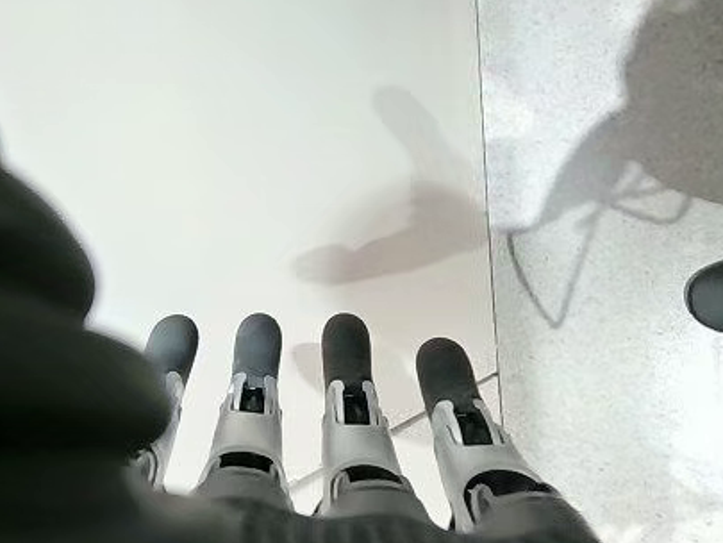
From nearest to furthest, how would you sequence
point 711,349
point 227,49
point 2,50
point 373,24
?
1. point 2,50
2. point 227,49
3. point 373,24
4. point 711,349

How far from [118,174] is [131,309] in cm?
4.1

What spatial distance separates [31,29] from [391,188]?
0.21 meters

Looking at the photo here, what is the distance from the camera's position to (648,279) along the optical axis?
512 mm

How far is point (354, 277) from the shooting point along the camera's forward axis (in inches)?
10.69

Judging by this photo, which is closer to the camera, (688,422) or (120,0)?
(120,0)

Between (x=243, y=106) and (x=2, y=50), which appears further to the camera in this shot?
(x=243, y=106)

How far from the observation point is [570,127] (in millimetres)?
541

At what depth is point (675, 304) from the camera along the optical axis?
1.653 feet

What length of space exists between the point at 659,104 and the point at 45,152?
0.52 meters

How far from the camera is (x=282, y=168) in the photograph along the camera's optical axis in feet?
0.74

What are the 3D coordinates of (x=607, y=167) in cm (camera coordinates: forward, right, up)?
(52.8, 20.9, 8.8)

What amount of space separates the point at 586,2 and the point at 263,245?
1.515 feet

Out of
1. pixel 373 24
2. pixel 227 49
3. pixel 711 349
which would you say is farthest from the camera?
pixel 711 349

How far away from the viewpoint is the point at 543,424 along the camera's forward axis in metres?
0.54

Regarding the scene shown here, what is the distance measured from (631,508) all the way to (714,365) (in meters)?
0.14

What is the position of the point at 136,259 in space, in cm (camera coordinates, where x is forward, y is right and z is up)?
(15.2, -6.8, 0.4)

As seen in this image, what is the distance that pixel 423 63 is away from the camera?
1.256 feet

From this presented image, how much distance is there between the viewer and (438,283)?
372 mm

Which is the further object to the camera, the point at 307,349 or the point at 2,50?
the point at 307,349

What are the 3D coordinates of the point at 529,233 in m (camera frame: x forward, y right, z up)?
(0.550, 0.154, 0.034)

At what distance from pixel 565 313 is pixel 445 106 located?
23.6 cm

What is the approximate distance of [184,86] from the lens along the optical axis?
0.18 metres
